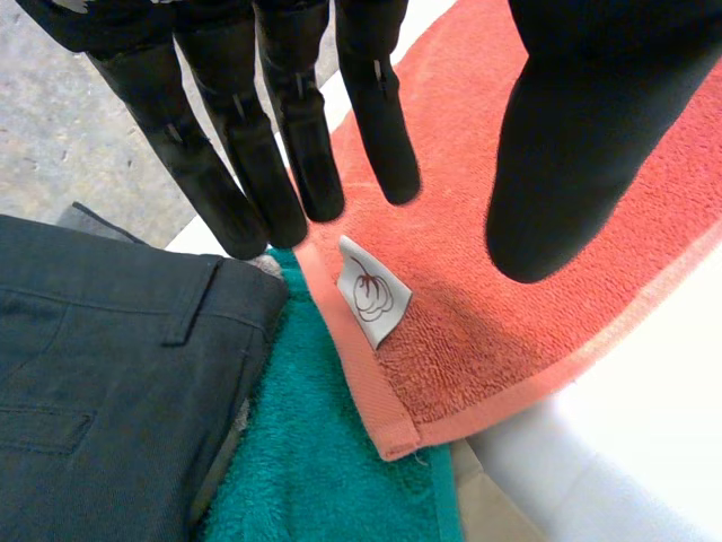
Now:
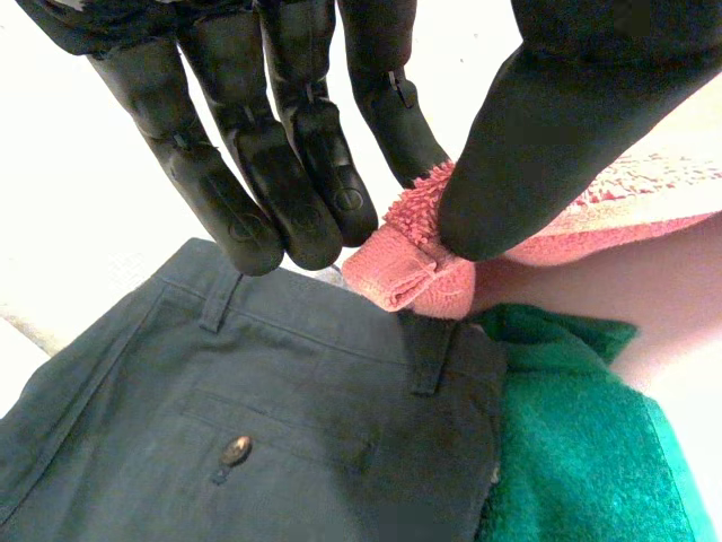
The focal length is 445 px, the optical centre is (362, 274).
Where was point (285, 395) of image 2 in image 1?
[7, 372]
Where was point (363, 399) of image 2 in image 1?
[104, 361]
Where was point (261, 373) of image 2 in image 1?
out of view
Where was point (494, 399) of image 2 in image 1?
[256, 337]
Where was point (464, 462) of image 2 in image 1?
[190, 418]
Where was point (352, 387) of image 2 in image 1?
[94, 349]
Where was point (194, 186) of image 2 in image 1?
moved
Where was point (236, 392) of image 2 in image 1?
out of view
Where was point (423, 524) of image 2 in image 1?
[123, 502]
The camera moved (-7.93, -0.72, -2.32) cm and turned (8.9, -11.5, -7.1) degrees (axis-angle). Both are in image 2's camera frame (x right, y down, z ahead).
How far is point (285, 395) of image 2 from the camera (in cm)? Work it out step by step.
Same point in image 1: (7, 372)
Lens distortion: small
Corrected for the turn = (7, 372) rotated by (-8.9, 11.5, 7.1) degrees = (113, 394)
Parallax in x = 113 - 285 = -172 px
Pixels from centre = 113 - 362 = -249 px
Depth = (focal length * move right - pixels from centre * move ahead) / parallax = (445 * (-7.93) - (-249) * (-2.32)) / (-172) = (-3528.85 - 577.68) / (-172) = -4106.53 / (-172) = 23.9 cm
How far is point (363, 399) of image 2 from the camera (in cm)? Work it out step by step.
Same point in image 1: (104, 361)
Lens distortion: small
Corrected for the turn = (104, 361) rotated by (-8.9, 11.5, 7.1) degrees = (193, 398)
Parallax in x = 193 - 363 = -170 px
Pixels from centre = 193 - 362 = -169 px
Depth = (focal length * move right - pixels from centre * move ahead) / parallax = (445 * (-7.93) - (-169) * (-2.32)) / (-170) = (-3528.85 - 392.08) / (-170) = -3920.93 / (-170) = 23.1 cm
